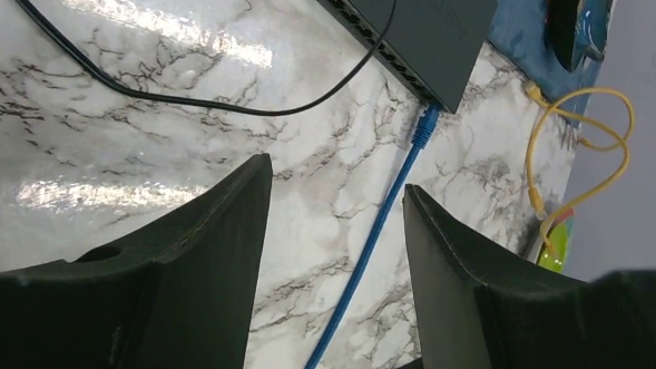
**Relative to where the hand is now, is the blue plug at pixel (423, 124) left or right?**
Right, as far as I can tell.

**What's the distance from my viewpoint to the blue plug at pixel (423, 124)? Roughly is fine.**
That's 32 cm.

